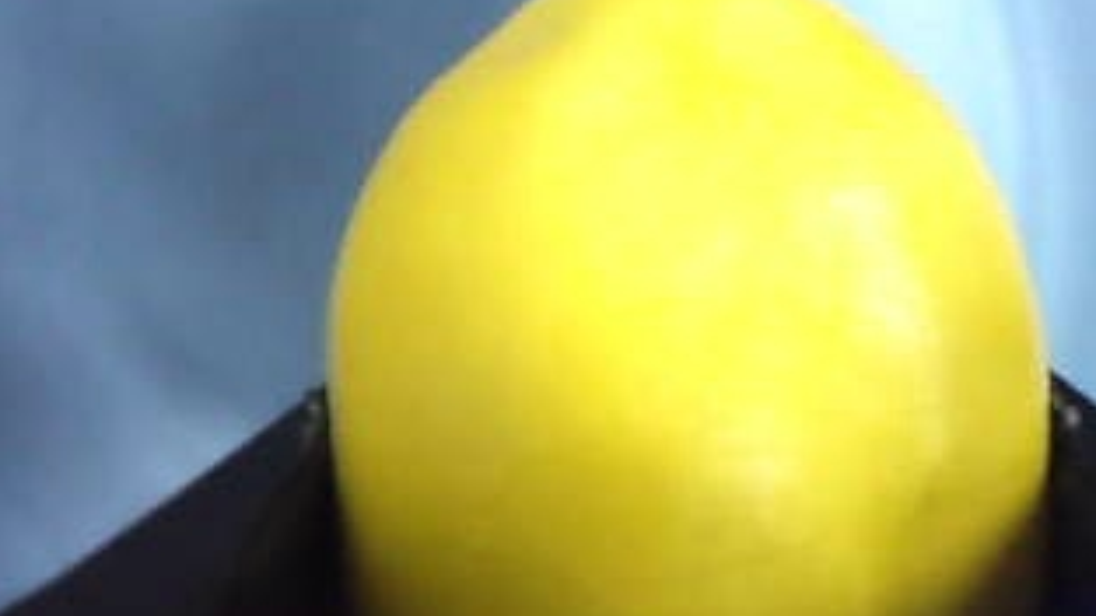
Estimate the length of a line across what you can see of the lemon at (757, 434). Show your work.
True size ≈ 5.0 cm
Edge pixels: (334, 434), (1048, 434)
Apparent size = 1048 - 334 = 714 px
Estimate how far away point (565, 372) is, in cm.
10.0
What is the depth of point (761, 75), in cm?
11.0
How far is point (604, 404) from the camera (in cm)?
10.0
